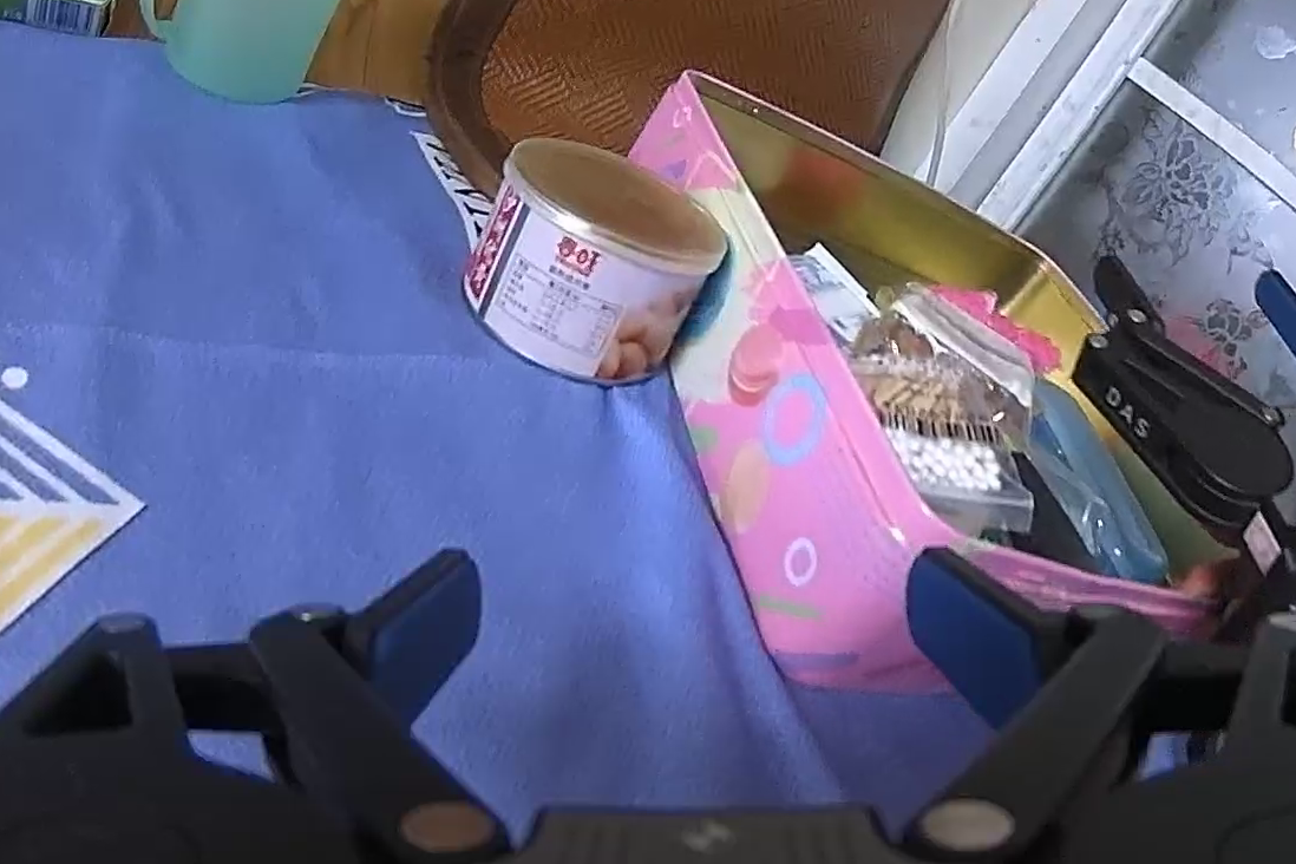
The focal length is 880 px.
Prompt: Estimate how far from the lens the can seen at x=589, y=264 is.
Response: 28.4cm

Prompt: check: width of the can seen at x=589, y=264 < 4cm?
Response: no

